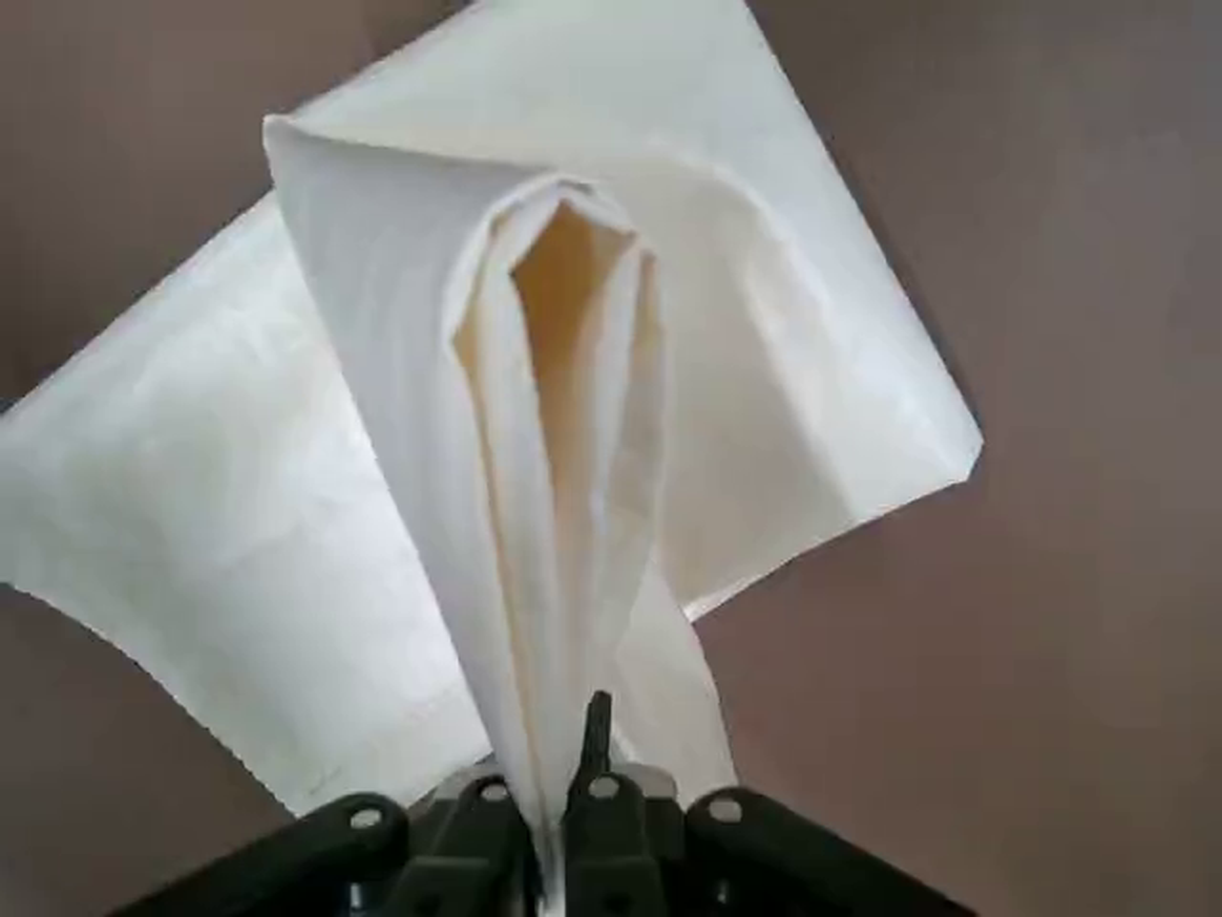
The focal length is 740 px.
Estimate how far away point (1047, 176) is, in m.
0.283
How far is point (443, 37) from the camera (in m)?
0.252
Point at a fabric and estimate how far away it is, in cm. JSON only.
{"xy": [214, 482], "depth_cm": 29.9}
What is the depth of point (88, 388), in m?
0.283
